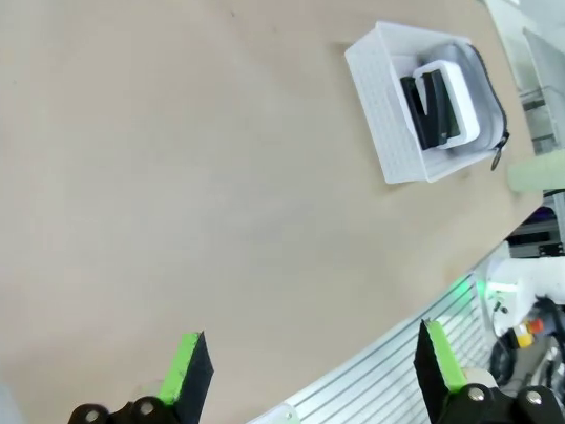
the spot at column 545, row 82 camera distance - 140.0 centimetres
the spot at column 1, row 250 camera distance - 25.0 centimetres
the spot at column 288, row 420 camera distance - 52.3 centimetres
